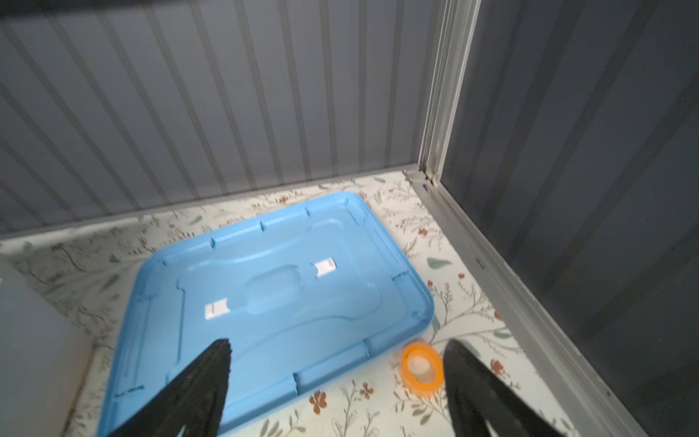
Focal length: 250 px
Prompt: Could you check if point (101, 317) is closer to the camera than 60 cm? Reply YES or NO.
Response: YES

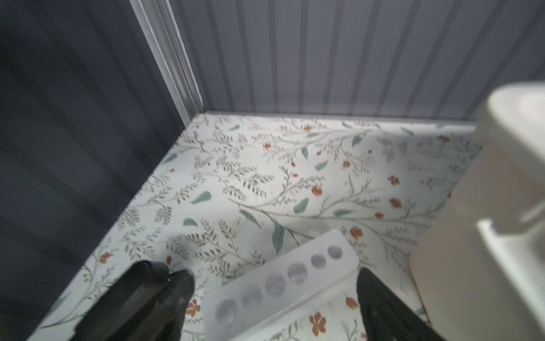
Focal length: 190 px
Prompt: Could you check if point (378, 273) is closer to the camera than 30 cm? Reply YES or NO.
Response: YES

